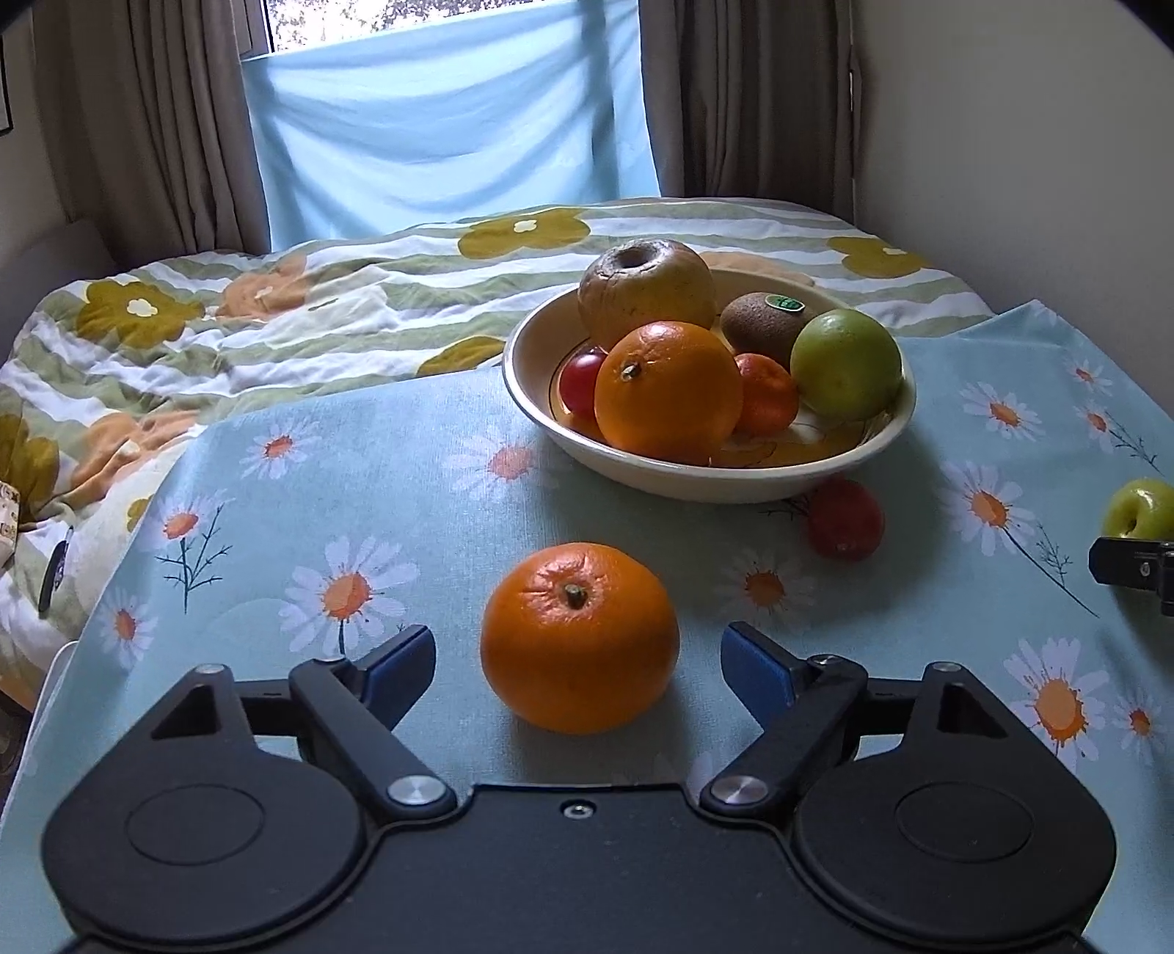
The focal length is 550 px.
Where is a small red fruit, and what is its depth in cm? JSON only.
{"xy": [845, 518], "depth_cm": 18.6}
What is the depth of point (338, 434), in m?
0.285
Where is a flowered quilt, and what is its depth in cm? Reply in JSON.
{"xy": [119, 369], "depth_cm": 74.4}
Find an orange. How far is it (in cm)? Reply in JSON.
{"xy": [580, 641], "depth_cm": 13.8}
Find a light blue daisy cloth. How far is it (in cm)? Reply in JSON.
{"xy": [307, 528], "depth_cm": 23.4}
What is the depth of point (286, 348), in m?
0.794
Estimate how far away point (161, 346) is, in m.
0.813
